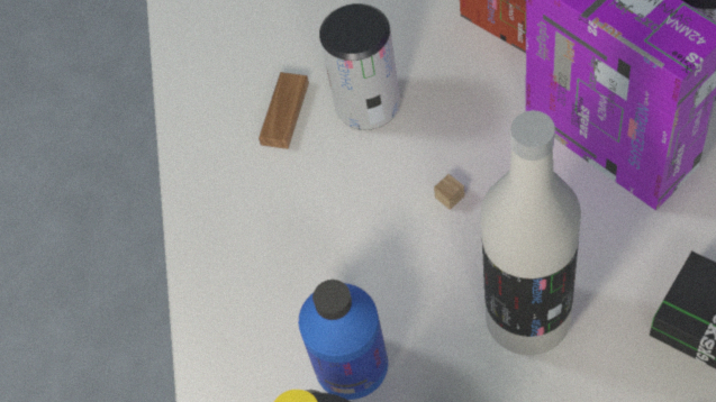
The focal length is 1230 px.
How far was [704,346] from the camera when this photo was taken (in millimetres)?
1027

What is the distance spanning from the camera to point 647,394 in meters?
1.04

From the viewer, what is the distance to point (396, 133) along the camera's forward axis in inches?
47.61

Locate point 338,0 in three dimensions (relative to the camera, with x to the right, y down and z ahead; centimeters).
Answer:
(-2.0, -21.3, 130.3)

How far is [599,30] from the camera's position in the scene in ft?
3.27

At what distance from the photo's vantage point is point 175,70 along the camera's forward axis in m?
1.28

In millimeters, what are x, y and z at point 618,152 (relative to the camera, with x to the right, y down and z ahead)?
(236, -44, 1109)

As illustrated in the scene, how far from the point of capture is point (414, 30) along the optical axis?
1.27 metres

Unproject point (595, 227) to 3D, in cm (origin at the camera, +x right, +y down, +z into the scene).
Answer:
(21.9, 2.4, 113.2)

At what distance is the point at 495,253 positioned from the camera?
3.081 feet

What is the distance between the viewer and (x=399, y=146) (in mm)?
1201

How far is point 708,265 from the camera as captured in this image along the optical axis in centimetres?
105.7
